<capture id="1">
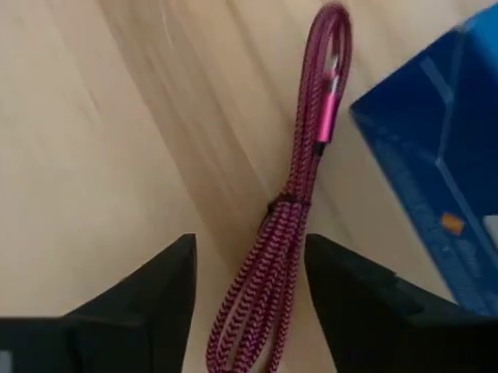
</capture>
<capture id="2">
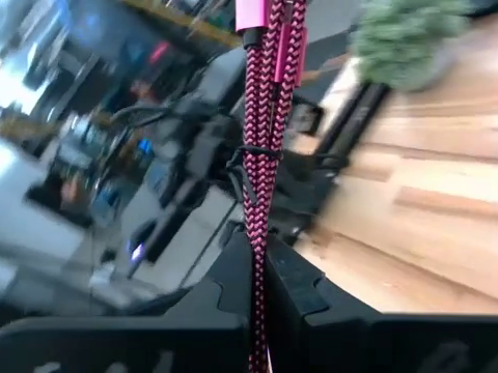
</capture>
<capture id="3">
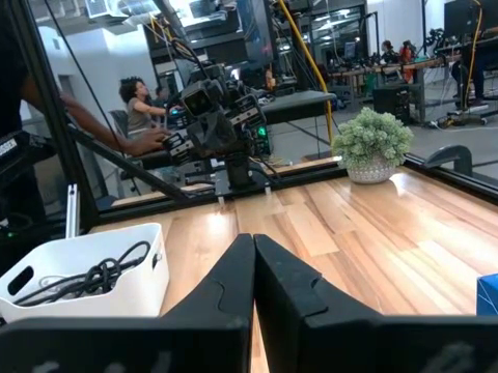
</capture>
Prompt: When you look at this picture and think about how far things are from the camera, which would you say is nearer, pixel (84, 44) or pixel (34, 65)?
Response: Pixel (34, 65)

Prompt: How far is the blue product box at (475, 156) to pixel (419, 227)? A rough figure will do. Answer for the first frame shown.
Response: 2 inches

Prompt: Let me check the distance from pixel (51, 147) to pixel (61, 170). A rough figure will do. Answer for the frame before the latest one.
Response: 11 inches

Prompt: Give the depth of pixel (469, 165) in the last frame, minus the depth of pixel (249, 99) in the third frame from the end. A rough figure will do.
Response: 22 inches

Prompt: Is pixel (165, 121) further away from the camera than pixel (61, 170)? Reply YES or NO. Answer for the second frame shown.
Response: NO

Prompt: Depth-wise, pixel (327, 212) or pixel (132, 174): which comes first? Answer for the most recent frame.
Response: Pixel (327, 212)

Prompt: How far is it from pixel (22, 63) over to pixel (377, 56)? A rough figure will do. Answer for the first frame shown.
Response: 6 inches

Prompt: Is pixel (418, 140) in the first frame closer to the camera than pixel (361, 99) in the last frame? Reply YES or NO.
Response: YES

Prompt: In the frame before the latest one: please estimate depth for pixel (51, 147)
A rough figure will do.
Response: 141 inches

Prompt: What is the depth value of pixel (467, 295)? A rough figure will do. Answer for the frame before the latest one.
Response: 13 inches

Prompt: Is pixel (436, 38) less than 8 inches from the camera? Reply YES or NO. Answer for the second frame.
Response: NO

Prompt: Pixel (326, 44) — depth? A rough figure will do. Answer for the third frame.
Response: 191 inches

